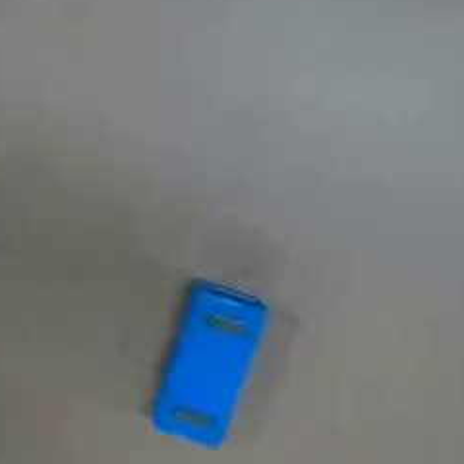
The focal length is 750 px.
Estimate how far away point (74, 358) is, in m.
0.56
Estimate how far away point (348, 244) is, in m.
0.54
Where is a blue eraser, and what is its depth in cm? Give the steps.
Pixel: (225, 319)
Endpoints: (185, 436), (233, 291)
Apparent size = sqrt((233 - 185)**2 + (436 - 291)**2) = 153 px
Real size ~ 11.1 cm
Depth = focal length * real size / apparent size = 750 * 11.1 / 153 = 54.4 cm
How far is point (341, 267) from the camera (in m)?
0.54
